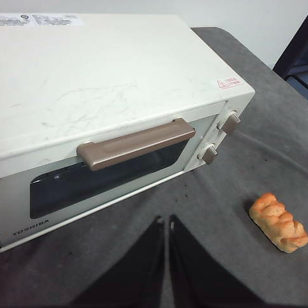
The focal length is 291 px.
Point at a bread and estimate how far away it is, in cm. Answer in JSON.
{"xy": [278, 222], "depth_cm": 50.1}
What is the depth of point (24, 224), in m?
0.331
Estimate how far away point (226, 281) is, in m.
0.074
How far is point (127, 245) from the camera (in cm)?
42.7
